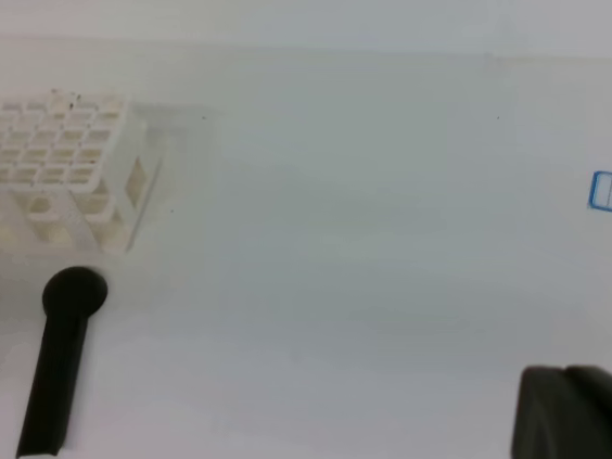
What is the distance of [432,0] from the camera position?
0.567 metres

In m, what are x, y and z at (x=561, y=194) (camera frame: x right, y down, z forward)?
(0.184, -0.025, 0.483)

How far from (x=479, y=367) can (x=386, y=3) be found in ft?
1.085

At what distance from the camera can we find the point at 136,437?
37.5cm

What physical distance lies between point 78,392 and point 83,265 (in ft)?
0.315

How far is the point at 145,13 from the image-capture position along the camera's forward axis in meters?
0.625

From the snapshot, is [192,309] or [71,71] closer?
[192,309]

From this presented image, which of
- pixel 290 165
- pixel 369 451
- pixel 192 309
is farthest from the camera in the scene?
pixel 290 165

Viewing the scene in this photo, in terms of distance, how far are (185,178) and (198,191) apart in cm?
1.8

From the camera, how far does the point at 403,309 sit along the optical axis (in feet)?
1.394

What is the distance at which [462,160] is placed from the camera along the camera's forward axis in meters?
0.510

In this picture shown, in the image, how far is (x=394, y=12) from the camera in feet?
1.904

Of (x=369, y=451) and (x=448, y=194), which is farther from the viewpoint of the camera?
(x=448, y=194)

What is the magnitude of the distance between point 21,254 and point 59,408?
0.134 metres

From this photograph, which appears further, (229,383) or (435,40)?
(435,40)

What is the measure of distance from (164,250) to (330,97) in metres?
0.202

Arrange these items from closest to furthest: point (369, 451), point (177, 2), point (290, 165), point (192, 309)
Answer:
point (369, 451), point (192, 309), point (290, 165), point (177, 2)

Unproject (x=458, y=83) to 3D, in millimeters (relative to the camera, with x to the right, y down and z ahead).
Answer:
(129, -124, 569)

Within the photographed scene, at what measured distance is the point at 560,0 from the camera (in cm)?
55.0

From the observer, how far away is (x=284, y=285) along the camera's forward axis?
439mm

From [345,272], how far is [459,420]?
121 millimetres

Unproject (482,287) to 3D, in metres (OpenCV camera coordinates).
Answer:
(0.115, 0.038, 0.434)

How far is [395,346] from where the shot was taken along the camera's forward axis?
40.8cm
